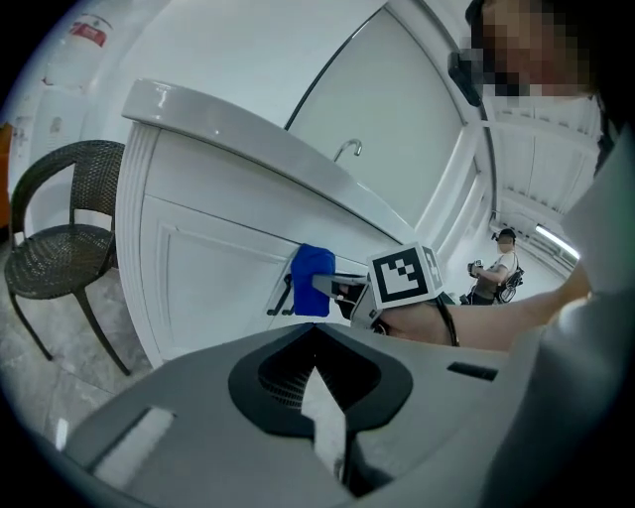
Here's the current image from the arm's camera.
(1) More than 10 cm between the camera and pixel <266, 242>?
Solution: yep
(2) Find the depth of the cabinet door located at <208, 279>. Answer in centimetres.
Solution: 23.5 cm
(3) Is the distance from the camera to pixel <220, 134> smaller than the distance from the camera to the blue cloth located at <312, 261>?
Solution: yep
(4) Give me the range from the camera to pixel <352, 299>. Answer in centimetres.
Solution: 19.5 cm
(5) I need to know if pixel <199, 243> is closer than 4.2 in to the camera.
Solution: nope
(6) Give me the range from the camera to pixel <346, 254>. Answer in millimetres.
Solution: 334 mm
